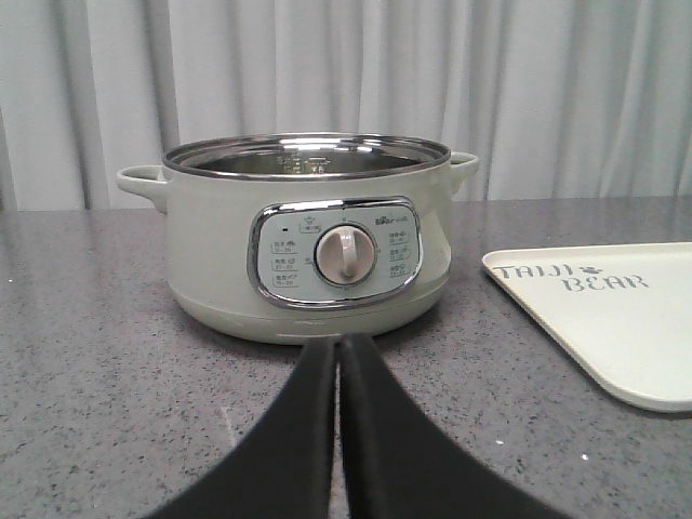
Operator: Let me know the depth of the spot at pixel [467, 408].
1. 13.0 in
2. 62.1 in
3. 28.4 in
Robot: 1. 13.0 in
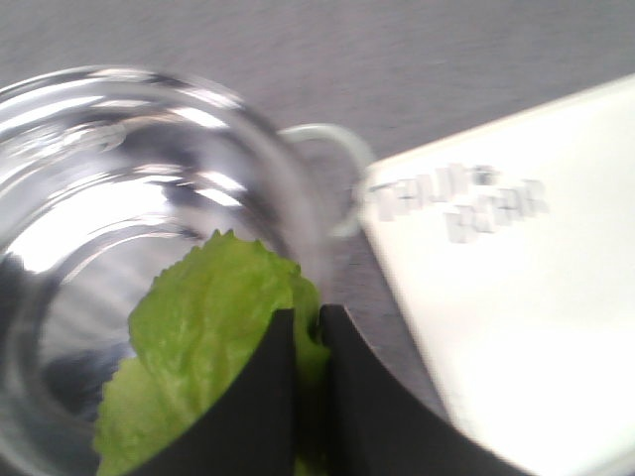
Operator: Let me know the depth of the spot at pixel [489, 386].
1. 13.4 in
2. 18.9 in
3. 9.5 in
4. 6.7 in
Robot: 1. 13.4 in
